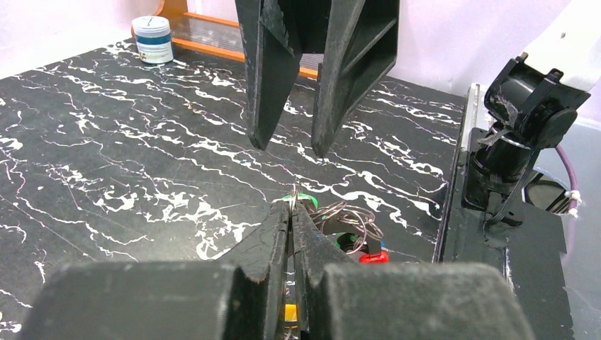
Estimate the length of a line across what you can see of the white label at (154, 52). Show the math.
Actual size ≈ 6.0 cm
Opposite edges: (139, 53), (172, 52)
Size in the image = sqrt((172 - 139)^2 + (53 - 52)^2) = 33 px
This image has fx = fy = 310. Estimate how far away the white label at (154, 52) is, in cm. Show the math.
Depth = focal length * actual size / size in the image = 310 * 6.0 / 33 = 56.4 cm
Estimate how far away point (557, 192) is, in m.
0.422
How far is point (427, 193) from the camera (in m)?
0.391
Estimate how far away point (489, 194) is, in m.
0.386
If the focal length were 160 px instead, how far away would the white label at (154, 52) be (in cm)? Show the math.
Depth = focal length * actual size / size in the image = 160 * 6.0 / 33 = 29.1 cm
